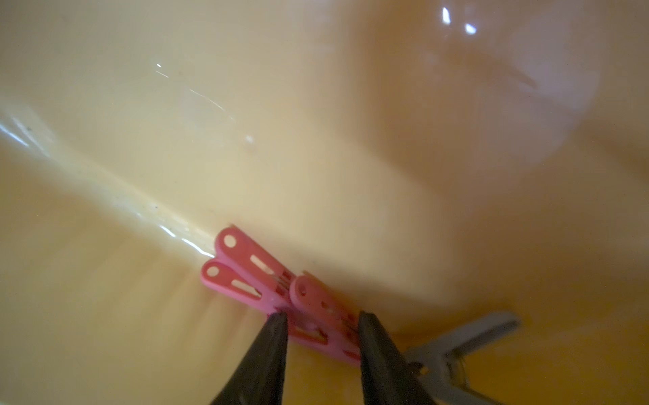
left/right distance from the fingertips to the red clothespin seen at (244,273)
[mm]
From here, 33 millimetres to the left.

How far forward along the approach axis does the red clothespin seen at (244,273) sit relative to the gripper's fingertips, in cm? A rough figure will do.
Around 1 centimetre forward.

